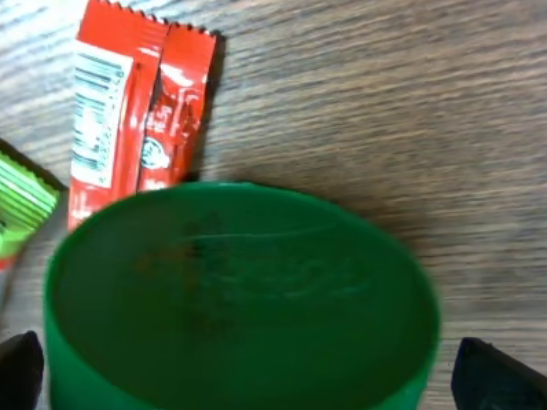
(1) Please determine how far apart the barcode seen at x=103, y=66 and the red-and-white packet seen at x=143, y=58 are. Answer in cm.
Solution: 1.0 cm.
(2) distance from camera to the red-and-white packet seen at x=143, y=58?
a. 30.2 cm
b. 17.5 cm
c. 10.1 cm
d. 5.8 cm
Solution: c
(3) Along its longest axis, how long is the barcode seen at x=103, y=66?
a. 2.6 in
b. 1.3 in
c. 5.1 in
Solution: b
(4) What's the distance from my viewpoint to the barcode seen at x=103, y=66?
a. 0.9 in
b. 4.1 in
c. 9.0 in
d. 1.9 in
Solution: b
